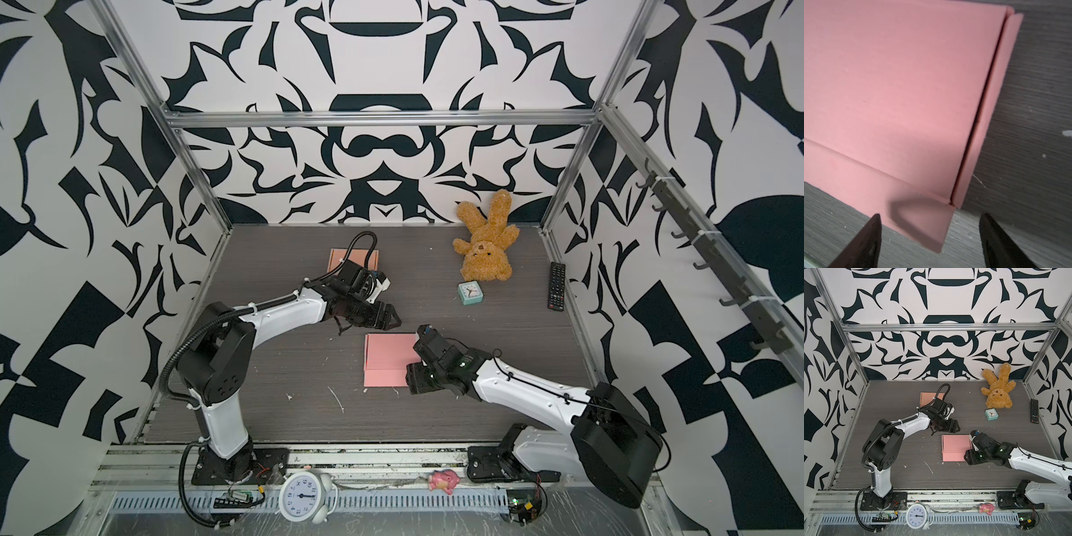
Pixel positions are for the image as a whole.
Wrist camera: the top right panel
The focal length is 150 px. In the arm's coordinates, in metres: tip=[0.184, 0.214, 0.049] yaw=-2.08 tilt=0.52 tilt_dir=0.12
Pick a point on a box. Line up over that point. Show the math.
Box: pixel (889, 92)
Where the gripper would land: (930, 220)
Gap right in the image ~ -0.023 m
Gap up in the image ~ 0.073 m
Image right, in the arm's axes = (cos(yaw), sin(yaw)) = (cos(-2.08), sin(-2.08)) = (-0.487, -0.873)
Image up, in the arm's axes = (-sin(yaw), cos(yaw)) = (0.873, -0.487)
Move = gap right * image right + gap up * image up = -0.023 * (-0.487, -0.873) + 0.073 * (0.873, -0.487) = (0.075, -0.015) m
New position = tip + move = (0.184, 0.214) + (0.075, -0.015) = (0.259, 0.199) m
Distance to move = sqrt(0.075**2 + (-0.015)**2) = 0.076 m
Lined up already (within 0.02 m)? 0.076 >= 0.02, so no
